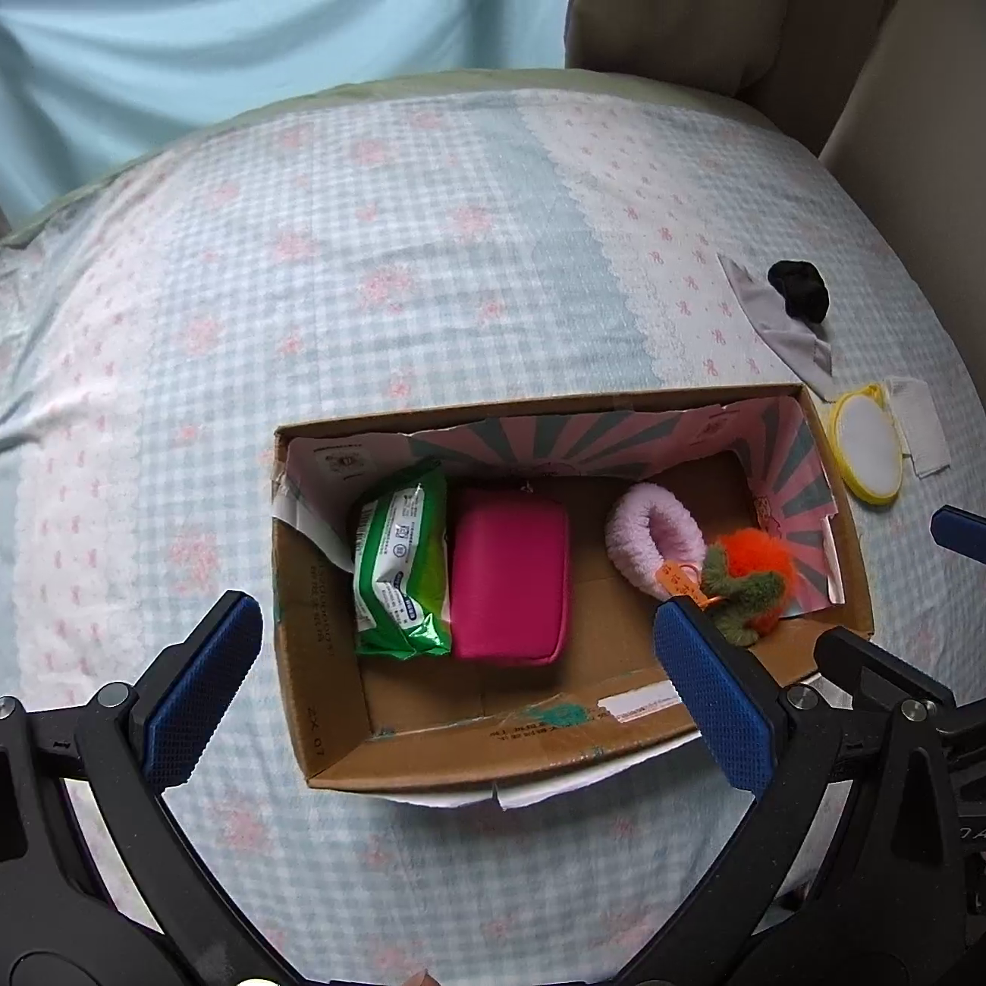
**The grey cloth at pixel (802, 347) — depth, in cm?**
Approximately 34.9 cm.

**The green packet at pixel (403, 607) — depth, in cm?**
Approximately 22.9 cm.

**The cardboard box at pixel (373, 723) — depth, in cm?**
Approximately 25.4 cm.

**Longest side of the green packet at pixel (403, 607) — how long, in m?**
Roughly 0.105 m.

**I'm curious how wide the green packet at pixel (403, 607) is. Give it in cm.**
I'd estimate 5.0 cm.

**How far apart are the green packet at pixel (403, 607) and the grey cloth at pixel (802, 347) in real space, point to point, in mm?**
419 mm or so.

